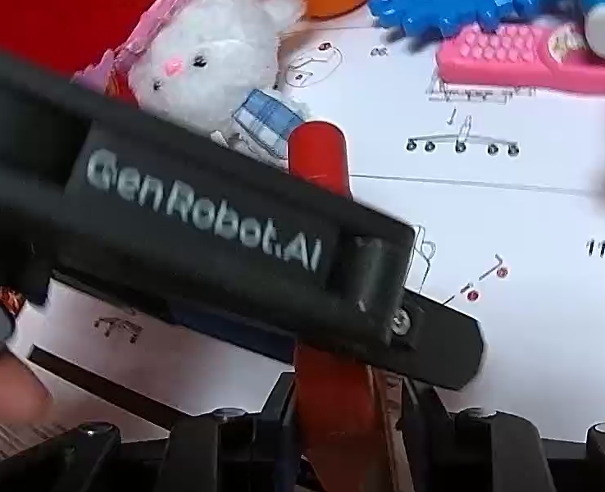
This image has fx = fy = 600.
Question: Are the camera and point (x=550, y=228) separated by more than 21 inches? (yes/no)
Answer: No.

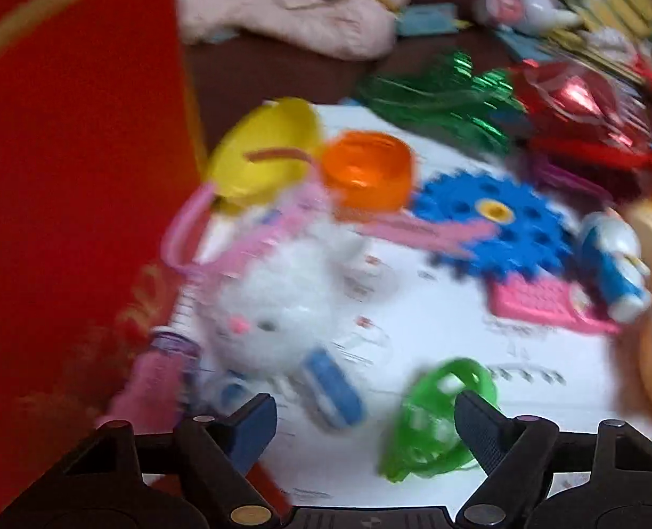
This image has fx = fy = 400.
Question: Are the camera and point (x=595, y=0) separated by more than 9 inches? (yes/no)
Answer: Yes.

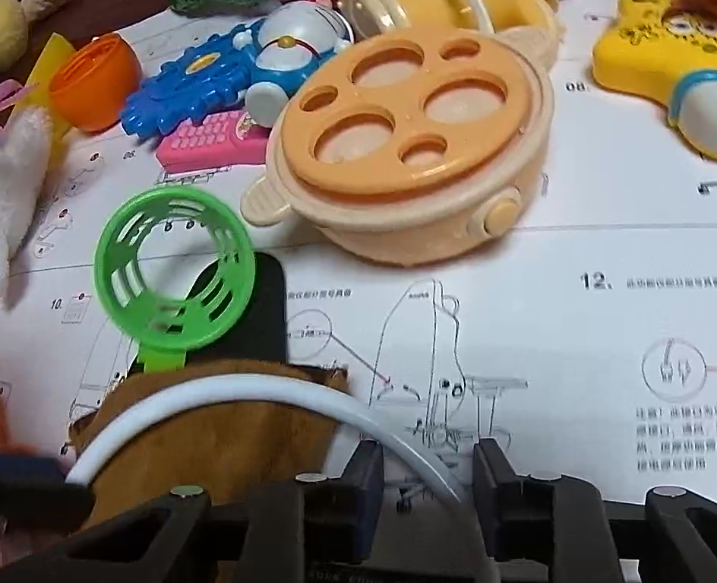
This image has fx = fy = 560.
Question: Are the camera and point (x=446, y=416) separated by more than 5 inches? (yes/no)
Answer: Yes.

